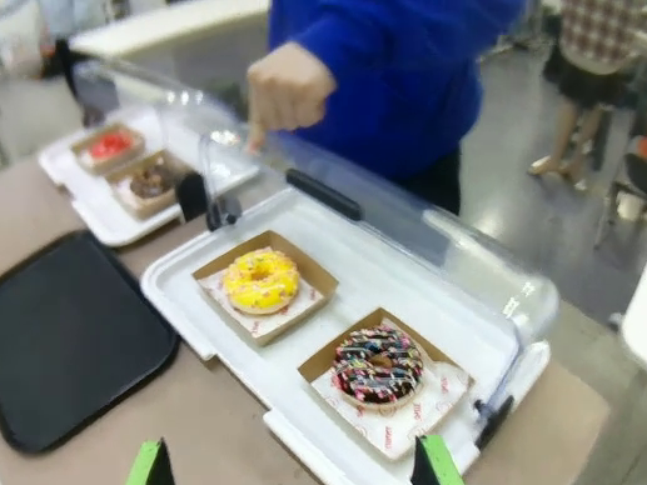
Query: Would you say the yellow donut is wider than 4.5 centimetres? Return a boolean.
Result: True
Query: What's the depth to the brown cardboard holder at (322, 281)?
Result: Looks like 55.9 centimetres.
